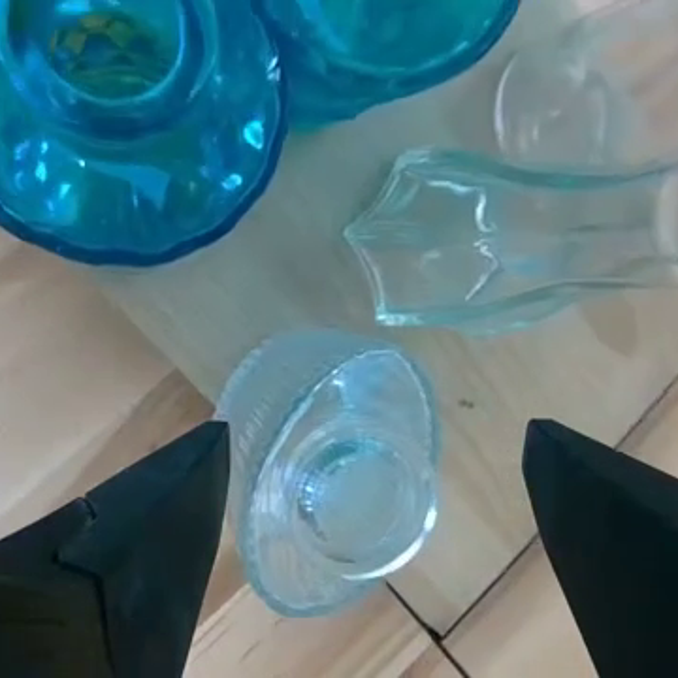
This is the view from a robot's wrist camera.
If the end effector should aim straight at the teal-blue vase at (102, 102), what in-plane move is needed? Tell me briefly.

Roughly 0.044 m to the left and 0.058 m up.

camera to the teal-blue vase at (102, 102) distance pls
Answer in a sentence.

I'd estimate 0.090 m.

